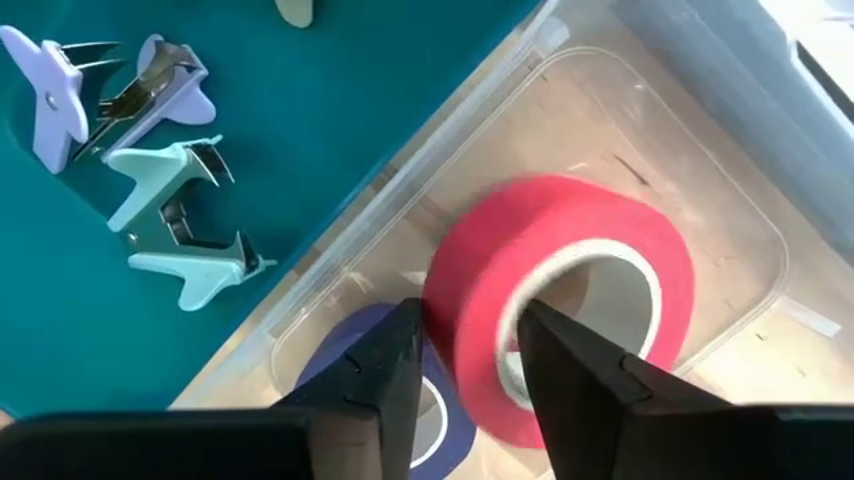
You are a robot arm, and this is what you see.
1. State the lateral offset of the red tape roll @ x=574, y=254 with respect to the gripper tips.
right: 2 cm
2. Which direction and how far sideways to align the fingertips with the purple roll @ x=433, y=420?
left: 1 cm
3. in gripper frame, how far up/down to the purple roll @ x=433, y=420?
down: 5 cm
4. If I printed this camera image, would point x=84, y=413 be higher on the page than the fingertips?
no
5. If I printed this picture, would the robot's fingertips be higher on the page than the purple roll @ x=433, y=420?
yes
